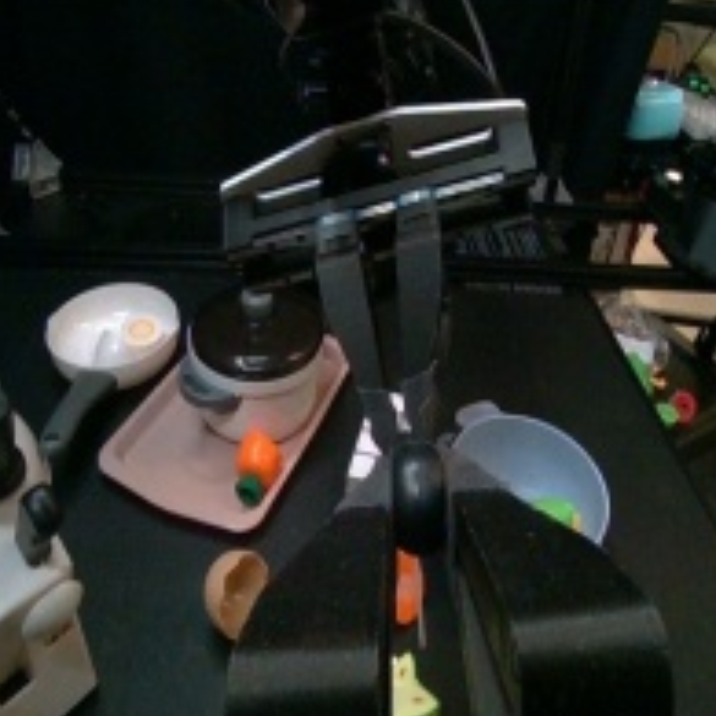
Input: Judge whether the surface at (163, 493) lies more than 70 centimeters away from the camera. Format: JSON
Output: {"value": false}
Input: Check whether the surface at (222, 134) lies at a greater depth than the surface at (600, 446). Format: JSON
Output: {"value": true}
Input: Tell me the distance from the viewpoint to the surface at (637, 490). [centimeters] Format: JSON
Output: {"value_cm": 48.7}
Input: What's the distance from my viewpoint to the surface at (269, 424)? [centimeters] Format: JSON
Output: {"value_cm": 48.7}
